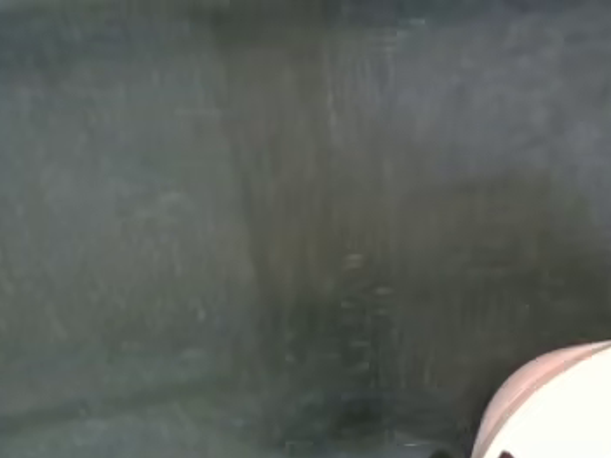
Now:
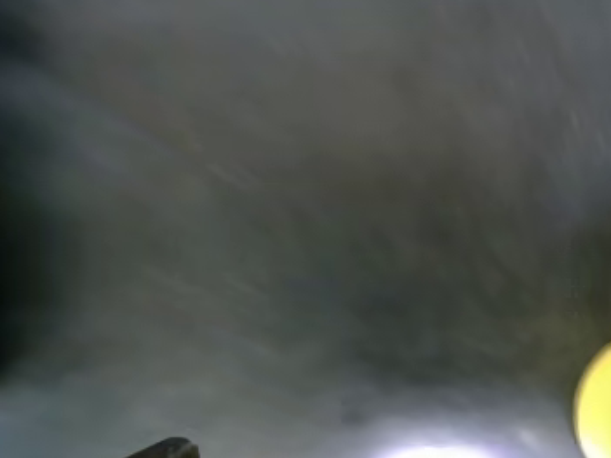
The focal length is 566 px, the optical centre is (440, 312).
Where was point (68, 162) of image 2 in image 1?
out of view
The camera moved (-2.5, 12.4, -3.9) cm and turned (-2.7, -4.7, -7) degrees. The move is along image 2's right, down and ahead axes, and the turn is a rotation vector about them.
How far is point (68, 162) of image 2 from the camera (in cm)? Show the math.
Same point in image 1: out of view, so can't triangulate
Estimated depth ≈ 17.6 cm
